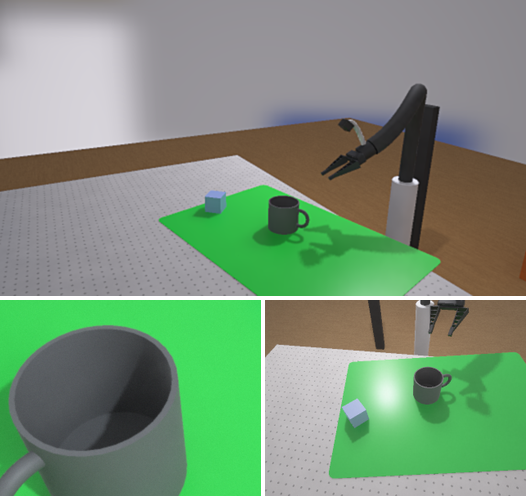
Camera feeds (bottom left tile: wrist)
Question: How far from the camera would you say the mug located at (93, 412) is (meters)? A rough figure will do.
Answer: 0.33 m, roughly.

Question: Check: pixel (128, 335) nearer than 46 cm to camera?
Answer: Yes.

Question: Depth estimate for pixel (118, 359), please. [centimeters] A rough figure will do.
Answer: The camera is 30 cm from pixel (118, 359).

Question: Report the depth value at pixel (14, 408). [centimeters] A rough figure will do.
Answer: About 26 cm from the camera.

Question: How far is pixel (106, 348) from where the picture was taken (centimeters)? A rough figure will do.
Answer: I'd say 29 cm.

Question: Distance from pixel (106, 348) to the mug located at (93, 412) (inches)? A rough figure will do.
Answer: It comes to 2 in.

